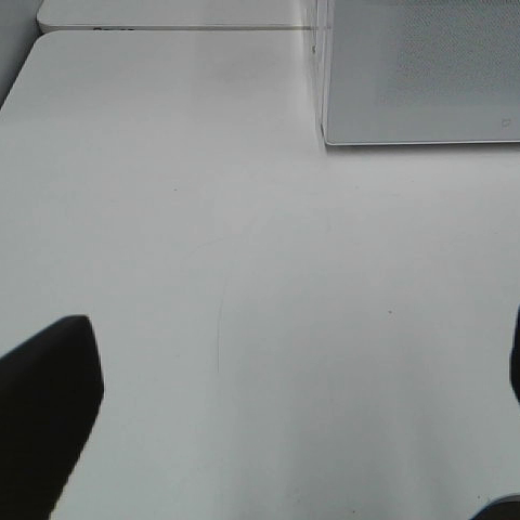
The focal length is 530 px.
> Estimate how much forward motion is left before the fingertips draw level with the microwave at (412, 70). Measure in millimetres.
366mm from the fingertips.
> What lateral offset do the fingertips have to make up to be aligned with the microwave? Measure in millimetres.
Around 93mm to the right.
> What's the gripper-frame vertical offset between the gripper's line and the microwave? Measure in millimetres.
Should be 42mm up.
